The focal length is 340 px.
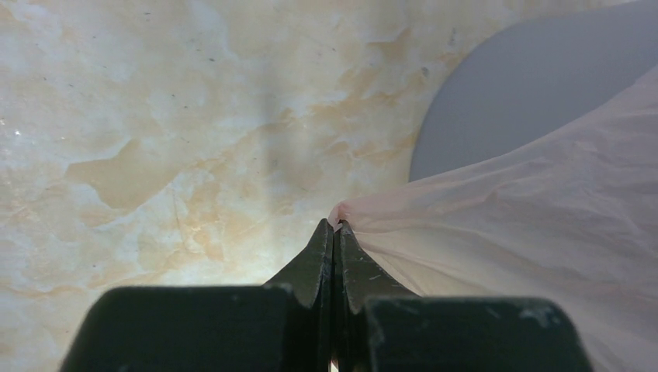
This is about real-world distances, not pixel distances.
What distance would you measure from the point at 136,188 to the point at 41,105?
47 millimetres

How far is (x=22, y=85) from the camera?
0.125m

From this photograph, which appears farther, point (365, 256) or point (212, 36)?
point (212, 36)

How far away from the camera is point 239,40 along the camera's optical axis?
0.150 metres

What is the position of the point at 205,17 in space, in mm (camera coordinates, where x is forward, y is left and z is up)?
(142, 55, 72)

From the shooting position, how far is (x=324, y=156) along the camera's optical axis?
187 millimetres

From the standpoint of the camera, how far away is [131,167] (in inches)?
5.87

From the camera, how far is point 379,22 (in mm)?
175

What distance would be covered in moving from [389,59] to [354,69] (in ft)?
0.073

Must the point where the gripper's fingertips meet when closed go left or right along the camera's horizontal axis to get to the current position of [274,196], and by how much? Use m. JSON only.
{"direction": "left", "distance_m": 0.033}

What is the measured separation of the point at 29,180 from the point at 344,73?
0.147m

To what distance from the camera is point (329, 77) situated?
0.569ft

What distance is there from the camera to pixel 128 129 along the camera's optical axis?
14.4 centimetres

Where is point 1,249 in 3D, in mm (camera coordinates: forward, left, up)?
(139, 139, -26)

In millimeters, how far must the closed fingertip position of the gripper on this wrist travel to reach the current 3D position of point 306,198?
46

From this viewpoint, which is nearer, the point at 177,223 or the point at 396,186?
the point at 177,223

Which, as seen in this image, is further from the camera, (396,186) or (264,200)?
(396,186)

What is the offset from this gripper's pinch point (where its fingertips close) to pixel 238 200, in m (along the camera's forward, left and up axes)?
(0.025, 0.050, 0.012)

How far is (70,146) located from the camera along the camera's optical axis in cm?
13.7

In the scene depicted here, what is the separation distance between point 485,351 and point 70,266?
0.183 metres

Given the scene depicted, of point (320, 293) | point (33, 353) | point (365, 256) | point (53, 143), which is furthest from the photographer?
point (33, 353)

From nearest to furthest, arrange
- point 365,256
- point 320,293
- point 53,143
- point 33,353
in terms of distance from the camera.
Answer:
point 320,293, point 365,256, point 53,143, point 33,353

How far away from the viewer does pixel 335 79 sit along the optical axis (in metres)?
0.175

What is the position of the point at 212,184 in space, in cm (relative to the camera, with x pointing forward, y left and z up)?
(16.7, 6.1, 0.1)

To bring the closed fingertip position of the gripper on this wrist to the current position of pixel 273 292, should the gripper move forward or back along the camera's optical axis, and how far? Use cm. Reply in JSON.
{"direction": "back", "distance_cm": 11.6}

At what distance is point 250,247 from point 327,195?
52 mm
